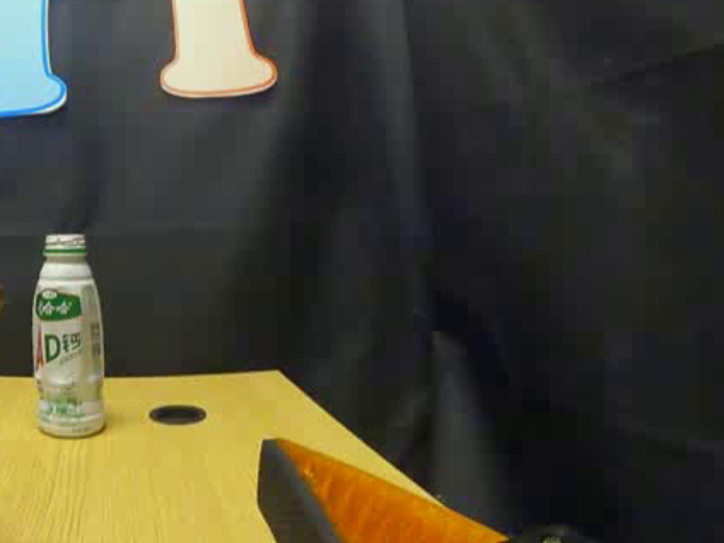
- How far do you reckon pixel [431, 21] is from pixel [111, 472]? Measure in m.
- about 0.740 m
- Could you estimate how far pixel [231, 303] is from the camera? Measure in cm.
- about 68.9 cm
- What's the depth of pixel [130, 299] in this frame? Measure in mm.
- about 634 mm
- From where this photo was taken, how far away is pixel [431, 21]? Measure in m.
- about 0.732 m
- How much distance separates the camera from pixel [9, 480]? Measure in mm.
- about 296 mm
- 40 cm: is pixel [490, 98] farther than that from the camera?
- yes
